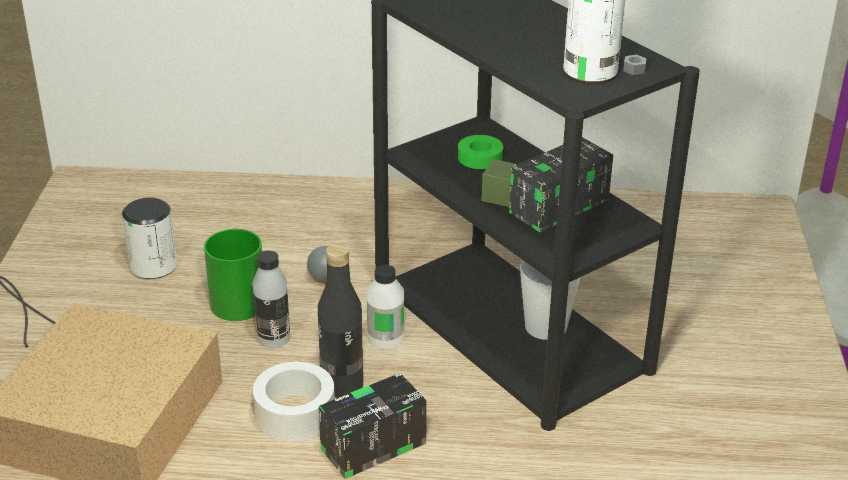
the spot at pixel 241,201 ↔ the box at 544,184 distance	0.7 m
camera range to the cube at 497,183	1.7 m
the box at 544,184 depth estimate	1.7 m
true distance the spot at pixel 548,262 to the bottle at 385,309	0.3 m
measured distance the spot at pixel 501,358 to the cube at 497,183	0.3 m
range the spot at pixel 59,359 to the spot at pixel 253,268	0.3 m
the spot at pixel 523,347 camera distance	1.9 m
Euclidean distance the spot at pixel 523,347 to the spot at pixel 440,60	0.5 m
